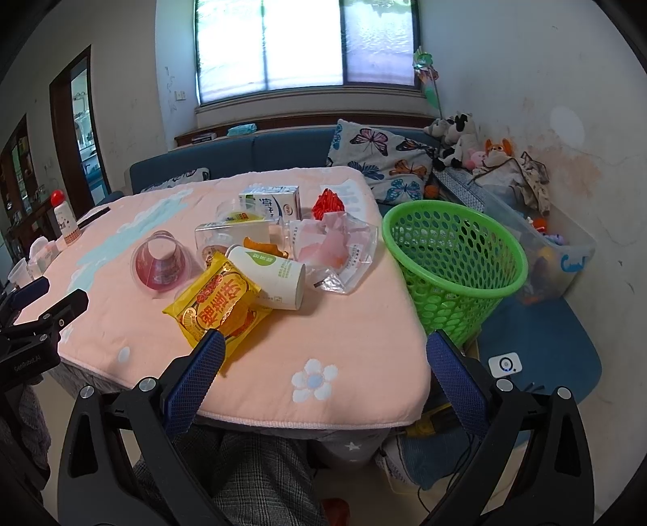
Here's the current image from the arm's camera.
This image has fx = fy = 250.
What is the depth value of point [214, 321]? 21.4cm from the camera.
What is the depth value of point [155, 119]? 130.0cm from the camera.
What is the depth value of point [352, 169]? 71.7cm from the camera.
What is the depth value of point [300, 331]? 26.0cm from the camera.
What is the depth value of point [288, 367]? 22.5cm from the camera.
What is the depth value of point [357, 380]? 21.1cm from the camera.
